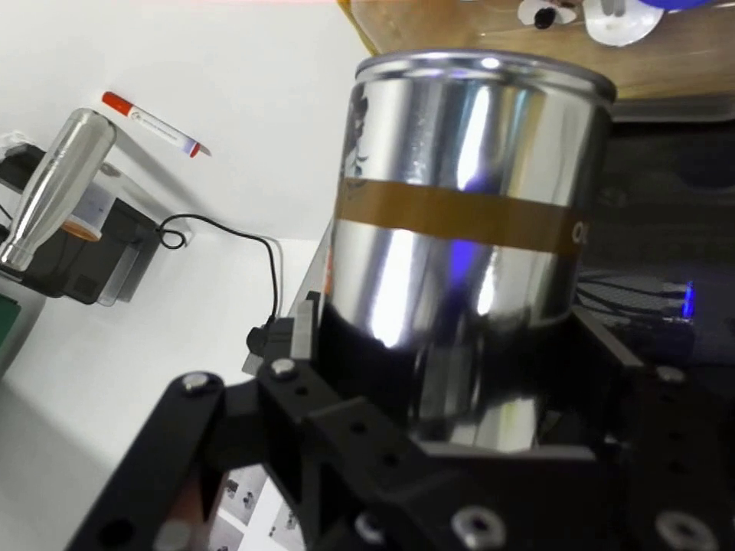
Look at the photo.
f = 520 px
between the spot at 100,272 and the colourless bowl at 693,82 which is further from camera the spot at 100,272
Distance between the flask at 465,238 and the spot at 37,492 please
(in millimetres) 1272 millimetres
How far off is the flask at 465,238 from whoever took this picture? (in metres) 0.13 metres
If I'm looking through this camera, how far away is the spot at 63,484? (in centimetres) 102 centimetres
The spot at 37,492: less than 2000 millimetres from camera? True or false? true
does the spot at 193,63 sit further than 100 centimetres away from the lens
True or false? false
